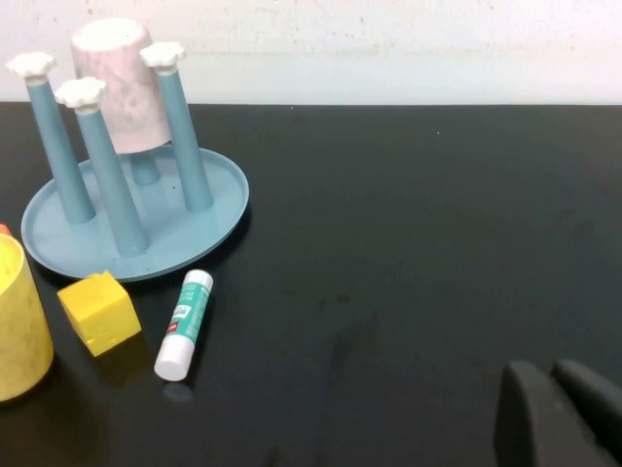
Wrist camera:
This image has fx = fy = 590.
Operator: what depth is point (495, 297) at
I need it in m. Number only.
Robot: 0.38
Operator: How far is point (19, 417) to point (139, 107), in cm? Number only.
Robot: 20
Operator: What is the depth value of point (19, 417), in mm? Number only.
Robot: 328
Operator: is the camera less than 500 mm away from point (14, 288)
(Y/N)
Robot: Y
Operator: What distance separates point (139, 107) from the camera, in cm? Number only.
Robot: 39
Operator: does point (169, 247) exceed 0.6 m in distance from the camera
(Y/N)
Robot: N
